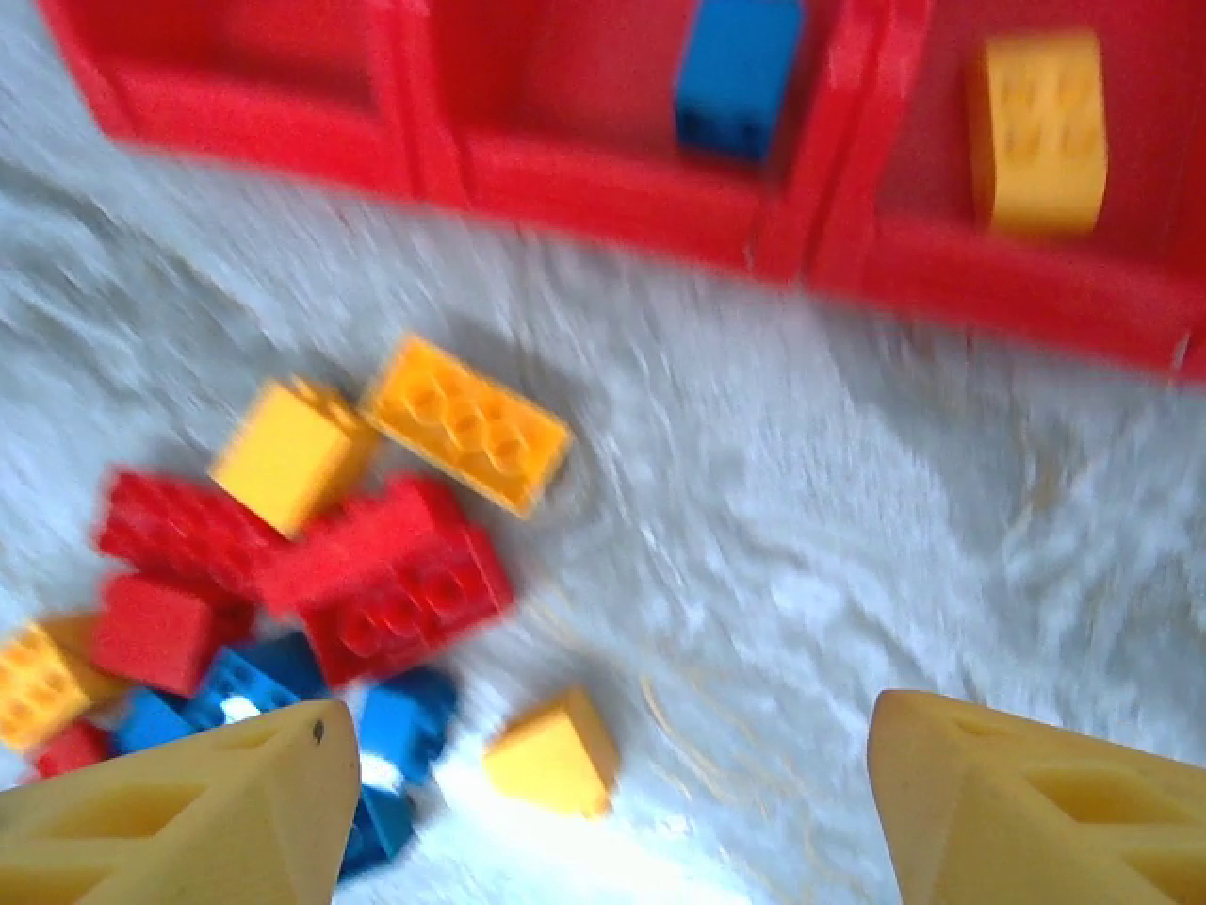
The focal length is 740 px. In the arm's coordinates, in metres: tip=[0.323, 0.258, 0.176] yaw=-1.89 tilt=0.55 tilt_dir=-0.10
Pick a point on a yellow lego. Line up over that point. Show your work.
Yellow lego: at (1041, 129)
Where the gripper would land: (674, 602)
Error right in the picture ≈ 0.116 m
Error up in the picture ≈ 0.144 m
Picture right, in the arm's axes = (cos(yaw), sin(yaw)) = (cos(-1.89), sin(-1.89)) = (-0.314, -0.949)
Picture up, in the arm's axes = (-sin(yaw), cos(yaw)) = (0.949, -0.314)
Move = error right * picture right + error up * picture up = 0.116 * (-0.314, -0.949) + 0.144 * (0.949, -0.314) = (0.100, -0.155) m
New position = tip + move = (0.323, 0.258) + (0.100, -0.155) = (0.423, 0.103) m
Length of the move = sqrt(0.100^2 + (-0.155)^2) = 0.184 m
Lined up already (within 0.02 m)? 0.184 >= 0.02, so no
